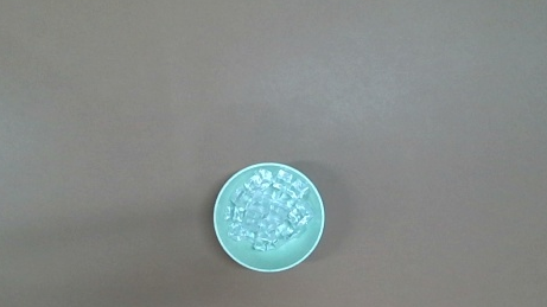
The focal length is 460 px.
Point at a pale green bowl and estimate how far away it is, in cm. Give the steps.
Pixel: (285, 257)
Edges: (214, 217), (324, 217)
Span in pixels = 324 - 214 = 110 px
Real span ≈ 13.6 cm
Depth = focal length · real span / span in pixels = 460 · 13.6 / 110 = 56.9 cm
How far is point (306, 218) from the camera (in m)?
0.581
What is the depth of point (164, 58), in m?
0.579
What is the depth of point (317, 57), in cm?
57.8
